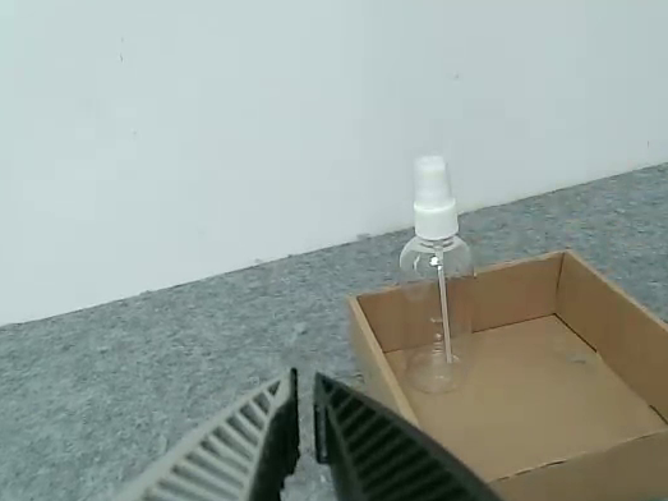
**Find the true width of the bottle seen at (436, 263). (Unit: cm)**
Around 4.2 centimetres across.

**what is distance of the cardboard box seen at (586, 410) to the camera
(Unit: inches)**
Roughly 13.4 inches.

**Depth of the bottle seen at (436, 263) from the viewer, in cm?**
Close to 32.0 centimetres.

